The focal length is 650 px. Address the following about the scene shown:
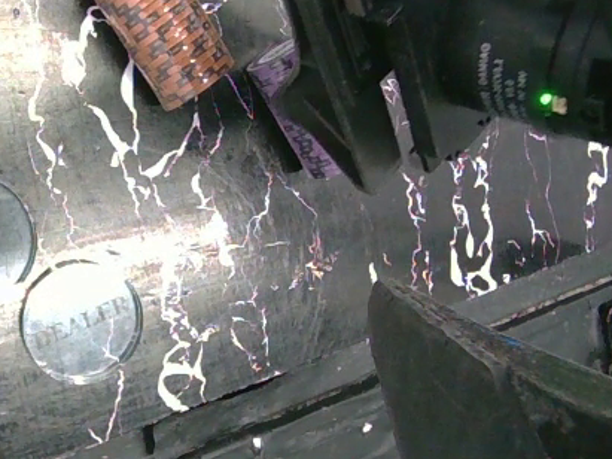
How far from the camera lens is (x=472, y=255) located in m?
0.447

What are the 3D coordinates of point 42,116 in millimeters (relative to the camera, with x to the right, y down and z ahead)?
(-121, -52, 279)

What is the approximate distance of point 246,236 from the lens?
13.68 inches

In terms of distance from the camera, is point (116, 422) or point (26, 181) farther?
point (116, 422)

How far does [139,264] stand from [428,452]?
22.0 centimetres

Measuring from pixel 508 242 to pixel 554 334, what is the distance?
0.090 metres

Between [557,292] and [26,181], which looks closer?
[26,181]

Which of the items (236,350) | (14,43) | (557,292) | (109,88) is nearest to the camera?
(14,43)

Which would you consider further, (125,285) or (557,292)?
(557,292)

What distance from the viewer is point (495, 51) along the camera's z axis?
0.690 ft

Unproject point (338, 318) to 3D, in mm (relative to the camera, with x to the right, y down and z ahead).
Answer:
(17, 52, 388)

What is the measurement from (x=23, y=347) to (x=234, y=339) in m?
0.113

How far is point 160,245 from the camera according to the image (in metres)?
0.319

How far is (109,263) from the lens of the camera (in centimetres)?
30.4

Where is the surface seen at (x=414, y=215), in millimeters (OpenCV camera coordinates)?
(65, -9, 415)

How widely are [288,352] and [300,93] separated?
0.158m

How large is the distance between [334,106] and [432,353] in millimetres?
137

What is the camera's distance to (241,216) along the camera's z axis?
34.5cm

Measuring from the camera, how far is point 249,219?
0.347 meters

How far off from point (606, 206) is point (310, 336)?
272 millimetres

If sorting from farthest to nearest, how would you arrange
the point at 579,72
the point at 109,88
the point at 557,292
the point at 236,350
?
the point at 557,292, the point at 236,350, the point at 109,88, the point at 579,72

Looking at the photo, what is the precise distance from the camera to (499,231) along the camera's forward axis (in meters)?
0.460

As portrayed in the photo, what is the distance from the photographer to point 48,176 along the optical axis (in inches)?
11.15
